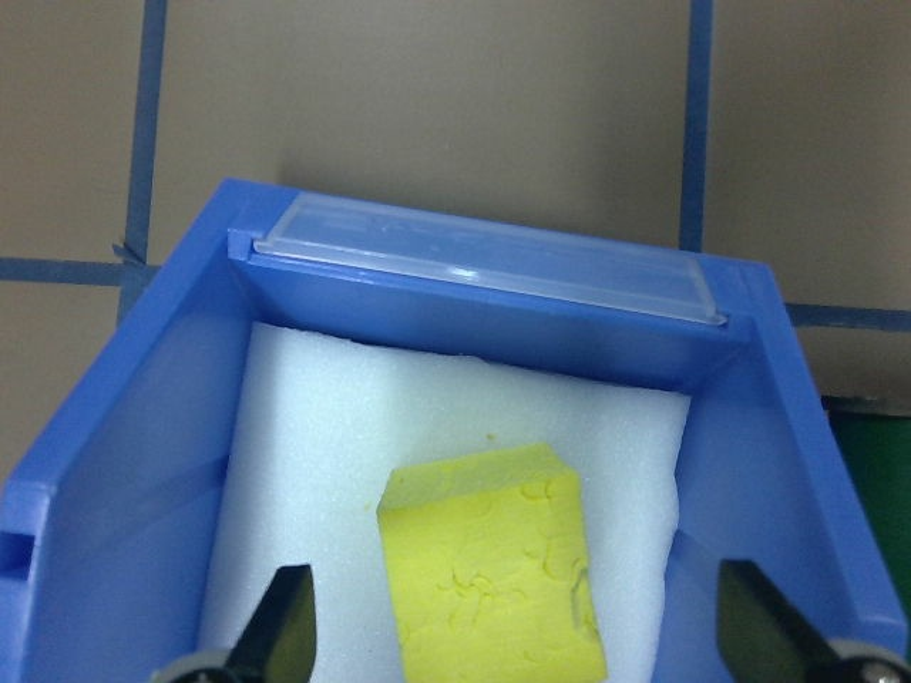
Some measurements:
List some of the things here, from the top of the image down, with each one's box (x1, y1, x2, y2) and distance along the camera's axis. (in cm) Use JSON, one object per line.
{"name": "blue plastic bin", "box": [0, 181, 907, 683], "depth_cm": 17.1}
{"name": "white foam sheet", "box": [199, 323, 689, 683], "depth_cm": 24.8}
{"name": "green object", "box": [830, 411, 911, 615], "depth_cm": 21.6}
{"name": "yellow foam block", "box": [377, 444, 606, 683], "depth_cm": 19.1}

